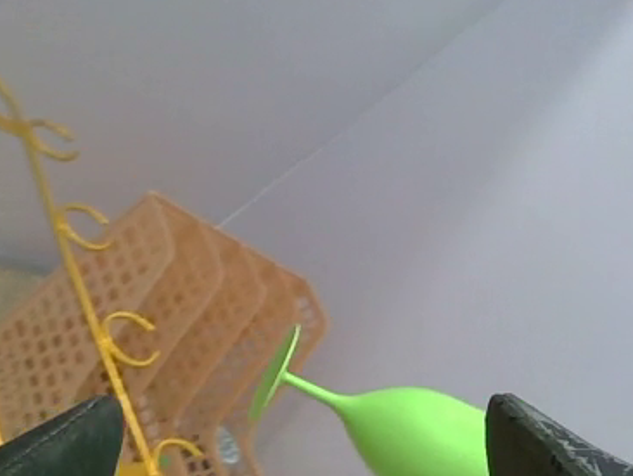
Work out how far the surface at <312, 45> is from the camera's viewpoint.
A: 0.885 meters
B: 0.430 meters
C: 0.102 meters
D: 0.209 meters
A

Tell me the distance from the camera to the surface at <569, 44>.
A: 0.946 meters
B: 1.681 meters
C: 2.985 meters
A

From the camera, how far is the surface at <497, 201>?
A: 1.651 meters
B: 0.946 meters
B

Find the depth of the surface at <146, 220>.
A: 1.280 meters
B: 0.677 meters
B

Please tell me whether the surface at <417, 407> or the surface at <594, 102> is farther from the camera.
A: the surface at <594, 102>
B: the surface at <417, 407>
A

